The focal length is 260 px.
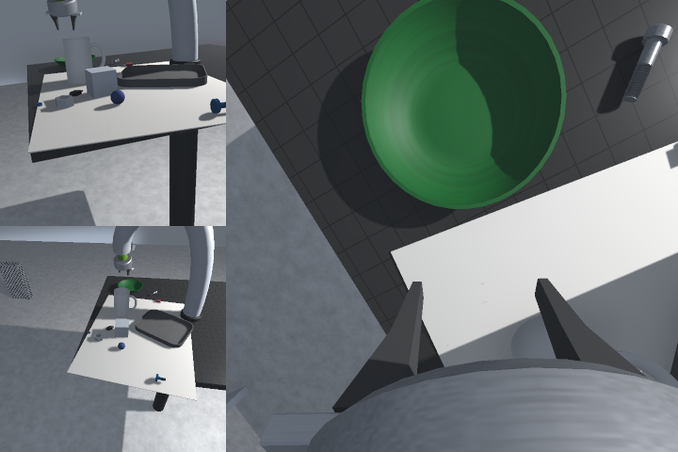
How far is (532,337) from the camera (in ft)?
0.711

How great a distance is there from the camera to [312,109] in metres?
0.218

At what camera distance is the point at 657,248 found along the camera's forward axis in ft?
0.711

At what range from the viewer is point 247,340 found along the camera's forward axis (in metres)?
1.387

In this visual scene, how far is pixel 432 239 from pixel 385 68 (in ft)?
0.450

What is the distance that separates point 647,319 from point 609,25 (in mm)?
238

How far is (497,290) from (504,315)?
0.026 meters

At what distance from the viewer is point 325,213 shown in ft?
0.777

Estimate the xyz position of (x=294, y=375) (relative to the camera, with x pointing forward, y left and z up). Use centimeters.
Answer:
(140.9, 87.1, -82.3)

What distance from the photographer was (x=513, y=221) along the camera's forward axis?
222 millimetres

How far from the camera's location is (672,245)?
8.47 inches

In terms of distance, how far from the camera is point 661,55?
18.9cm

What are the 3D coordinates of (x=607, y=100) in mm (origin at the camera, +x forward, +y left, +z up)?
(198, -117, 95)

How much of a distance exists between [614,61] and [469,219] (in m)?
0.159

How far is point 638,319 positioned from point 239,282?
167.2 centimetres

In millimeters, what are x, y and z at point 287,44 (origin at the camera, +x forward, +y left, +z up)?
(209, 134, 148)

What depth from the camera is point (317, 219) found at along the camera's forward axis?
0.239 metres
